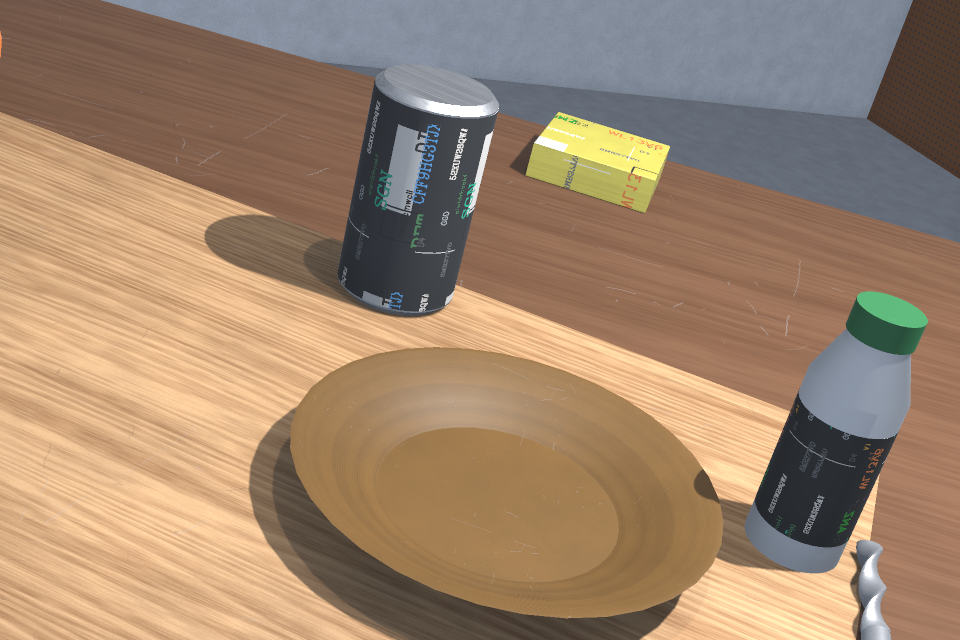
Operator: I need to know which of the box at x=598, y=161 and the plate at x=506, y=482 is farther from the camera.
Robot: box
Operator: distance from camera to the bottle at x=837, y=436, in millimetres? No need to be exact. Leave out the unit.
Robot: 525
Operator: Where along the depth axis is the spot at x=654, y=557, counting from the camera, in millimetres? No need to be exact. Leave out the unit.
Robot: 521
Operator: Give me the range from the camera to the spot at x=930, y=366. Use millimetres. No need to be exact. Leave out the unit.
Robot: 781
